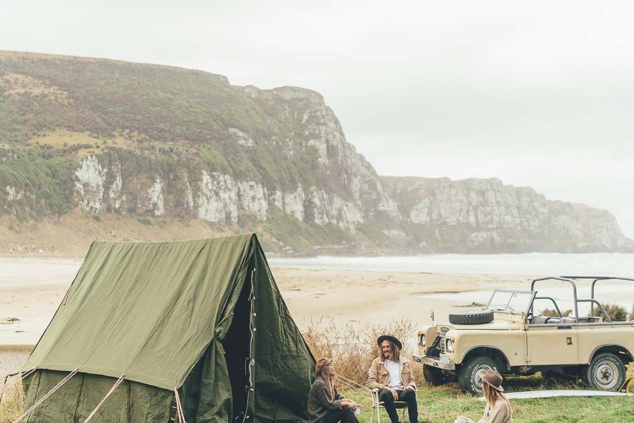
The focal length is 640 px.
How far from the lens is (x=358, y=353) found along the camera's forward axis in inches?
473

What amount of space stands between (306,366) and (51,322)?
4.08m

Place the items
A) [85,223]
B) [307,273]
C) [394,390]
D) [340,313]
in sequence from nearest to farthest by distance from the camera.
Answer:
[394,390], [340,313], [307,273], [85,223]

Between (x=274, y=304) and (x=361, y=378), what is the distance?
152 inches

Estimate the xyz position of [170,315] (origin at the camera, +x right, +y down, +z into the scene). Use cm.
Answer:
(-184, 132, 802)

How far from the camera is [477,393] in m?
10.2

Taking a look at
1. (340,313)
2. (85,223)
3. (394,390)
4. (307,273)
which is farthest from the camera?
(85,223)

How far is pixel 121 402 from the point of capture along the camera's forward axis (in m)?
7.54

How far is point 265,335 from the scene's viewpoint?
8489 mm

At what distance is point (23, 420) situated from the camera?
842 cm

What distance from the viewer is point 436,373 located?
11.3 meters

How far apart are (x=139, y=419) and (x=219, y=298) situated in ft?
5.38

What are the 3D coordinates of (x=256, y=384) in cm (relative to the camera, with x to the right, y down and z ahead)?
(-80, 228, 842)

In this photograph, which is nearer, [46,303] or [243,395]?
[243,395]

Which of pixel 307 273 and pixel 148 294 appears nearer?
pixel 148 294

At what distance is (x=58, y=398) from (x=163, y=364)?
5.97 ft

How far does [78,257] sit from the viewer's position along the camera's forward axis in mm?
66301

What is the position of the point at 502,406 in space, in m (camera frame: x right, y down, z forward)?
(2.18, 2.29, 7.50)

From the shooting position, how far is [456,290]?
118ft

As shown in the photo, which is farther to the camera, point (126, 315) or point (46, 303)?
point (46, 303)

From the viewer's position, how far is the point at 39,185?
7781 centimetres

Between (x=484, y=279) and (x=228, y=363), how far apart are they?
135ft

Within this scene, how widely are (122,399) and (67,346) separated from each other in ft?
5.47
